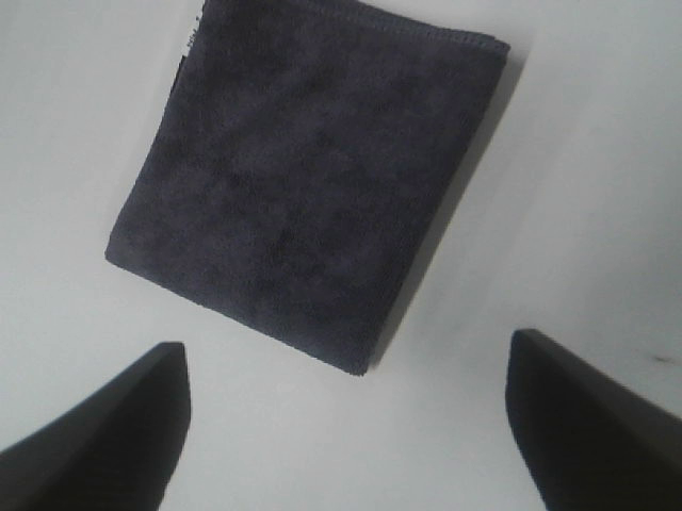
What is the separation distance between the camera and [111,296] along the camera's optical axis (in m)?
0.277

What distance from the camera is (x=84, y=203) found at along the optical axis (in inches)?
11.21

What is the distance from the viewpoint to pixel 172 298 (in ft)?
0.884

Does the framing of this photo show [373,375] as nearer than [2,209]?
Yes

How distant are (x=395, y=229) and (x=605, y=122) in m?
0.102

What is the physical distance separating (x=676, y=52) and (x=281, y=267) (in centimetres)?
19.3

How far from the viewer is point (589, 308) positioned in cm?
22.7

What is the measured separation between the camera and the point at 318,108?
0.240 m

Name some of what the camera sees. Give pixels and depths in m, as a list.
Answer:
- towel [310,181]: 0.239 m

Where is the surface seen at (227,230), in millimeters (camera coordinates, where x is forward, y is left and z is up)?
(247, 53, 3)

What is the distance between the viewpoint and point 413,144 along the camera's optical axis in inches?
8.94

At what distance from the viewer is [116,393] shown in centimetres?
9.3

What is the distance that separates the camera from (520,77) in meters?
0.242

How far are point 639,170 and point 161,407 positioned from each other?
21.2 centimetres

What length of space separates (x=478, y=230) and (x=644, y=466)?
17.3cm

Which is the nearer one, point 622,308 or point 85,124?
point 622,308

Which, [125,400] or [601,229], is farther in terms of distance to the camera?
[601,229]

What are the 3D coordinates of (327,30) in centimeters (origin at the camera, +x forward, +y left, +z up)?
(24.2, 0.6, 9.3)
